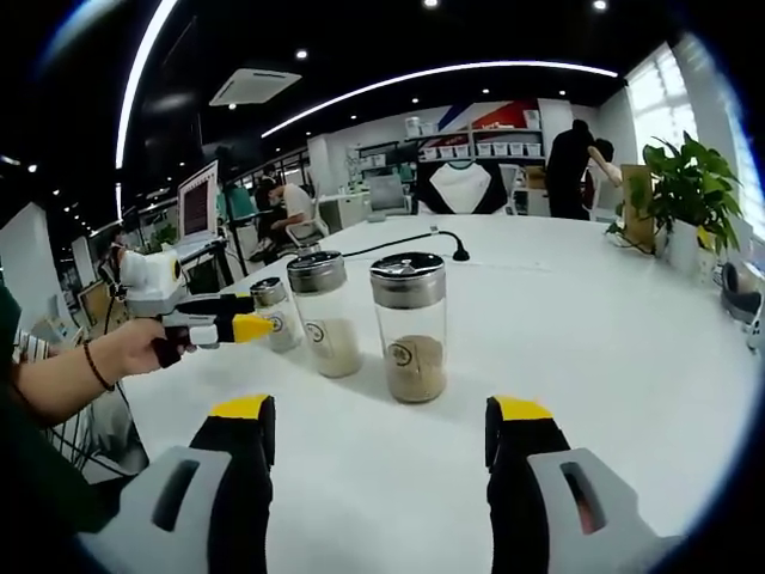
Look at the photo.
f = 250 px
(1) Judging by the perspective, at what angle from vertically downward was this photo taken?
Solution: 66 deg.
